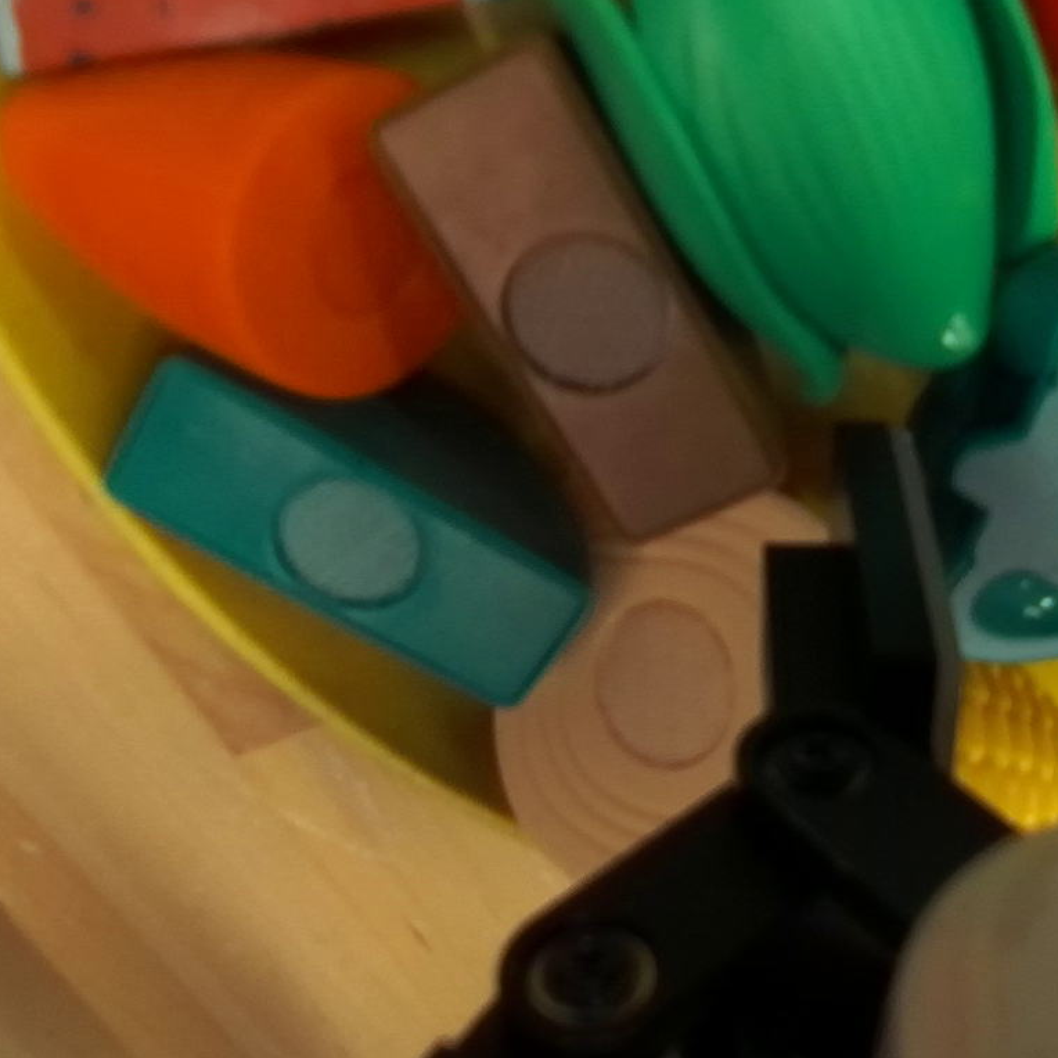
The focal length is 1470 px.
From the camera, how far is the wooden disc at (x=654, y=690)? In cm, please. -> 16.4
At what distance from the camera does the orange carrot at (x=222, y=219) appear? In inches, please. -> 5.4
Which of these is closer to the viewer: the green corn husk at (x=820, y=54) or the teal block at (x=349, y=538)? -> green corn husk
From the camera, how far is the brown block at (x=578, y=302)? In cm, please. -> 14.4
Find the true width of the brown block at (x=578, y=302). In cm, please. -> 1.9
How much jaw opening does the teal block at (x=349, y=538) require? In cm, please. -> 2.8
